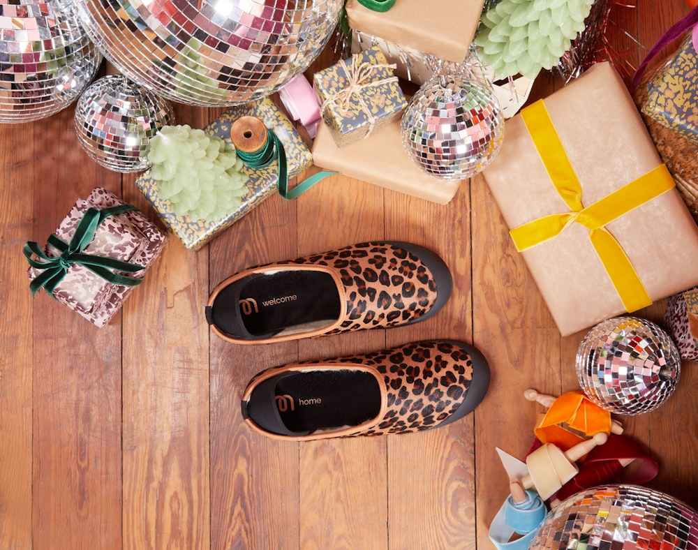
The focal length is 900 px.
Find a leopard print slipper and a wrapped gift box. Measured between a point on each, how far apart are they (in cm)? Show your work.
Leopard print slipper: at (369, 392), depth: about 98.7 cm
Wrapped gift box: at (254, 179), depth: about 96.2 cm
Offset across the image: about 26.3 cm
Depth offset = 98.7 - 96.2 = 2.5 cm
Distance = sqrt(offset across the image^2 + depth offset^2) = sqrt(26.3^2 + 2.5^2) = 26.4 cm
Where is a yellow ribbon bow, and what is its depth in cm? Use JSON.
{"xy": [589, 213], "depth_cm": 94.1}
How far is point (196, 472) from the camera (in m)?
1.01
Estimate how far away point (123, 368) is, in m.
1.02
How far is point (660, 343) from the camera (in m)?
0.91
